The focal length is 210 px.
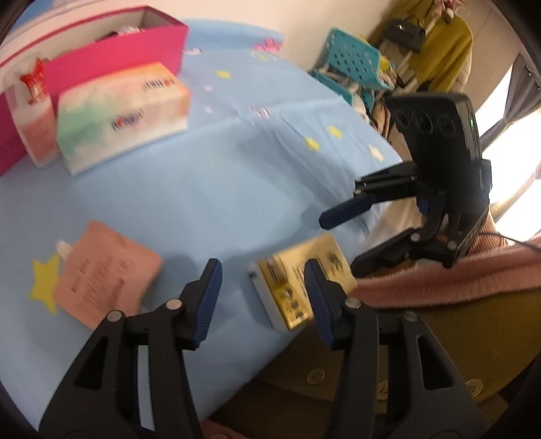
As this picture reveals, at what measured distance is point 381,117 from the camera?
0.884 m

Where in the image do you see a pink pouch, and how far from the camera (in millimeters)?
[105,270], 110 millimeters

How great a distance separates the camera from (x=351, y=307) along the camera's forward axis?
7.2 cm

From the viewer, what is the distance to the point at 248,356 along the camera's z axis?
118 mm

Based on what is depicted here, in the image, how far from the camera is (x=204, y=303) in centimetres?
8.2

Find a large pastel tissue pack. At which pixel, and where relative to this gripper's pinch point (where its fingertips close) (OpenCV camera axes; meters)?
(122,115), offset (-0.109, -0.111, -0.010)

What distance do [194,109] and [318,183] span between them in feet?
0.567

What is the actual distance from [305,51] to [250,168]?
27.40 inches

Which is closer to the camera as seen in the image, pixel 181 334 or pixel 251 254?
pixel 181 334

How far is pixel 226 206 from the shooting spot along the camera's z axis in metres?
0.171

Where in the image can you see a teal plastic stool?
[354, 64]

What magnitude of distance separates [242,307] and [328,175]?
177mm

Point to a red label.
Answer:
(34,115)

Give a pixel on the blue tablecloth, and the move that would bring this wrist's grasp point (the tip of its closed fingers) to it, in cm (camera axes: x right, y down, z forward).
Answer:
[210, 176], offset (-4.7, -6.8, 4.9)

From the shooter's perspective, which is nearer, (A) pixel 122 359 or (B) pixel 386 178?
(A) pixel 122 359

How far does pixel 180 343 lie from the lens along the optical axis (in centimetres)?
6.2

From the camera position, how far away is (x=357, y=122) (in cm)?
35.2

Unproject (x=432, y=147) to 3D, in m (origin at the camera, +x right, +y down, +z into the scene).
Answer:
(0.131, -0.051, 0.114)

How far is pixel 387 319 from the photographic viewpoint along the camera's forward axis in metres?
0.066

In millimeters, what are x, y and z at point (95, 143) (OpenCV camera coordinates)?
(-134, -56, 119)

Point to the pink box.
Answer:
(101,57)

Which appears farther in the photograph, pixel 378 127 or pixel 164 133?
pixel 378 127

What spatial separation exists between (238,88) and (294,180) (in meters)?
0.178
